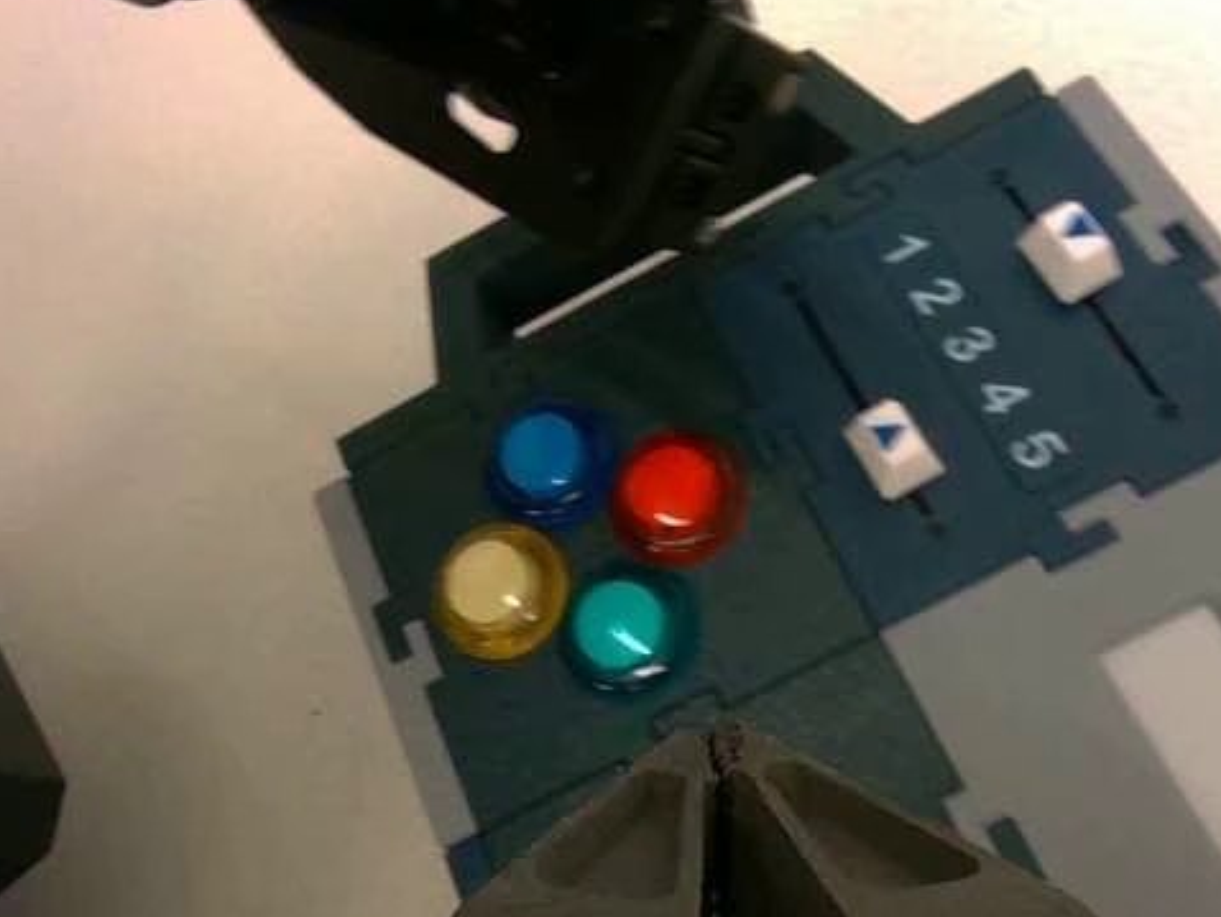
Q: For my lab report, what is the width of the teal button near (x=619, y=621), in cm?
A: Around 2.2cm
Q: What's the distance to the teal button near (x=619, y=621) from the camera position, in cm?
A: Around 24.3cm
